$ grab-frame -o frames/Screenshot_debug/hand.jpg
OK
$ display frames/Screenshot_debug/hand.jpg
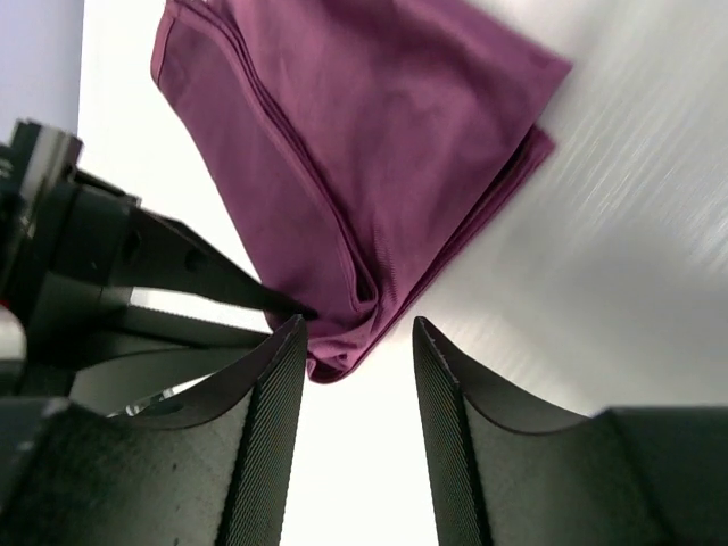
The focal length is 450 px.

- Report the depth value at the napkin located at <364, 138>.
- 193 mm
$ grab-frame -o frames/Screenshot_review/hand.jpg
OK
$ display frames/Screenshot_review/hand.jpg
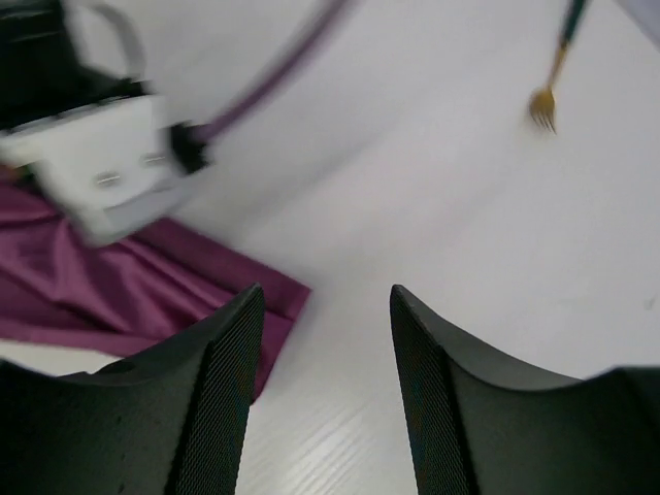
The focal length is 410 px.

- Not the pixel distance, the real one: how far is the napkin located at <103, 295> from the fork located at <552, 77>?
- 425 mm
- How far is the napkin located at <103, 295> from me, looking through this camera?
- 273 mm
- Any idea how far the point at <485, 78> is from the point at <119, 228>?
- 344 mm
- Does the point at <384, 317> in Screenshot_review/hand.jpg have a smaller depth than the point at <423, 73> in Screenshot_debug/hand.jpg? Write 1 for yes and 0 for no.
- 0
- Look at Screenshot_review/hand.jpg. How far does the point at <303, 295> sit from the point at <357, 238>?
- 62 mm
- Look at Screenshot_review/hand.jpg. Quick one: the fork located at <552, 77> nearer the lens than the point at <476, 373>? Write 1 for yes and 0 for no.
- 0
